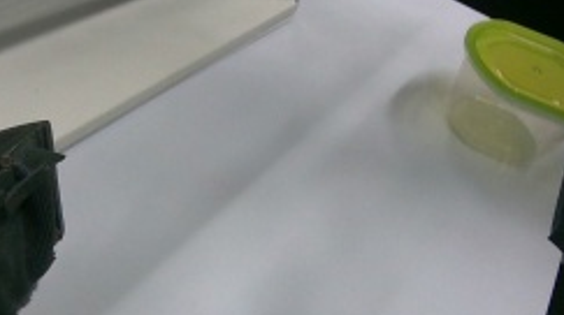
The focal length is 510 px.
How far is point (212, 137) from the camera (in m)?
0.308
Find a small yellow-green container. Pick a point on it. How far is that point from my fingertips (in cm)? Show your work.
Where the fingertips would meet: pixel (302, 158), depth ~ 11.4 cm
Small yellow-green container: pixel (532, 93), depth ~ 32.5 cm
Ahead = object depth - fingertip depth = 32.5 - 11.4 = 21.1 cm
Right of the fingertips ~ 16.7 cm
Down from the fingertips ~ -2.8 cm
Distance = sqrt(ahead**2 + right**2 + down**2) = sqrt(21.1**2 + 16.7**2 + (-2.8)**2) = 27.1 cm
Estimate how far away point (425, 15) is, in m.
0.490
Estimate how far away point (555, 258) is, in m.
0.300
